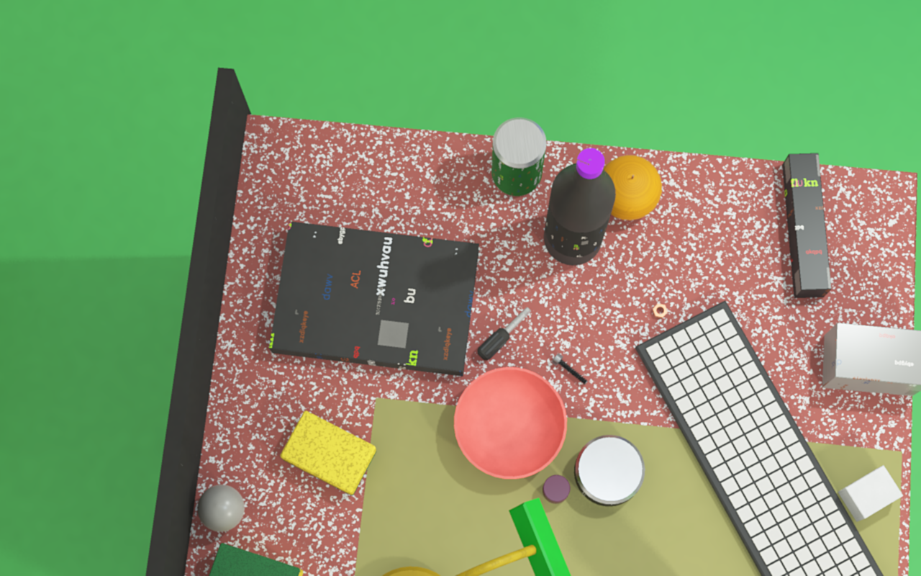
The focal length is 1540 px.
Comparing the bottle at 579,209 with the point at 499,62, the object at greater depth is the point at 499,62.
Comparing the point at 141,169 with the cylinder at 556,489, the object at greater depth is the point at 141,169.
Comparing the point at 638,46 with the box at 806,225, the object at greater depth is the point at 638,46.
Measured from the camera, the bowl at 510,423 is 1.9 m away.
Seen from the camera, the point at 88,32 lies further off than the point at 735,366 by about 0.9 m.
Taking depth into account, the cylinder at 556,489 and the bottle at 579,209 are 0.4 m apart.
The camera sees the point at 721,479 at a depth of 1.9 m.
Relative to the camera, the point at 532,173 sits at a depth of 1.9 m.
